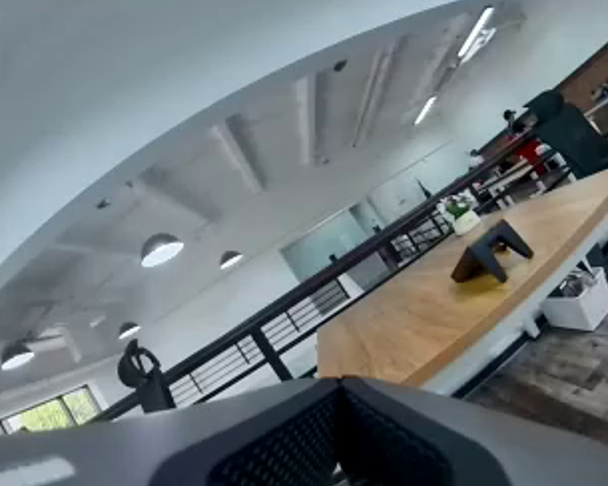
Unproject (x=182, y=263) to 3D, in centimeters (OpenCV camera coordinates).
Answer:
(-263.2, 45.8, 637.1)

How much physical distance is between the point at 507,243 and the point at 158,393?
118.0 cm

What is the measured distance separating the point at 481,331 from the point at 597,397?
2.958ft

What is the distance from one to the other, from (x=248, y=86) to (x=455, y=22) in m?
4.49

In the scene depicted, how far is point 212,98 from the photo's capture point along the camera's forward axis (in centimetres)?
166.9

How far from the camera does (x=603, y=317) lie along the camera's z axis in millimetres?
1030

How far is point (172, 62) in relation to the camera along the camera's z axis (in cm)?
167.2

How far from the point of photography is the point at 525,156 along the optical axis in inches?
84.33

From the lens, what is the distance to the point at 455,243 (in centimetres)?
119.4

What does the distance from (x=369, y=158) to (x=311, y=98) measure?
229.0 cm

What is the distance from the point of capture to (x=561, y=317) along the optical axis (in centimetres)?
121.6

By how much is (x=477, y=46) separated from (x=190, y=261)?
22.763ft

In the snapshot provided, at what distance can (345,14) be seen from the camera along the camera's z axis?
1.73 meters

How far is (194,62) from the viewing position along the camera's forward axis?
5.511 ft

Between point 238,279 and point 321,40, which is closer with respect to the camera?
point 321,40

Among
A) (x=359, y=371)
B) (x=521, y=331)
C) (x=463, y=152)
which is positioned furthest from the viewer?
(x=463, y=152)

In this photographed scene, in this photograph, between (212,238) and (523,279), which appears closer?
(523,279)

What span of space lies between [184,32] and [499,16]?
16.664 feet

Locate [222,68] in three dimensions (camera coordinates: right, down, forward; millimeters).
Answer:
(-522, -1064, 1683)

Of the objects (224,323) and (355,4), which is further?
(224,323)

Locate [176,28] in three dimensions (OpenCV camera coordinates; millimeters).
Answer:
(-872, -1391, 1673)

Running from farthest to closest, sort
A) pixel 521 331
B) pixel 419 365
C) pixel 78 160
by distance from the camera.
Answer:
pixel 78 160 > pixel 521 331 > pixel 419 365

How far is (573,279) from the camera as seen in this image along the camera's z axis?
1.20 meters
